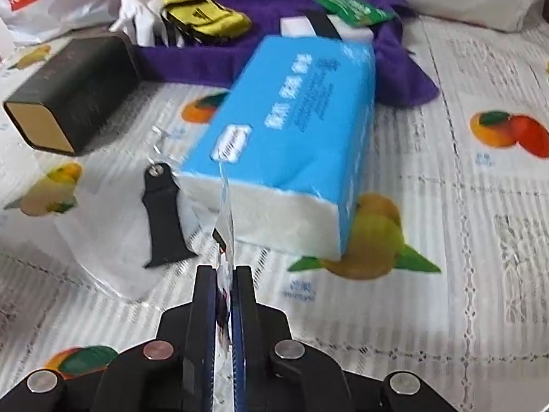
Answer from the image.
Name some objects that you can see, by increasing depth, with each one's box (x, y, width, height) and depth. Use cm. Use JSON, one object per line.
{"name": "blue tissue pack", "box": [179, 36, 197, 223], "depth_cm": 19.2}
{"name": "black bottle opener", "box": [142, 163, 55, 105], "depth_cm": 25.9}
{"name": "black box", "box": [4, 34, 136, 122], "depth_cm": 28.8}

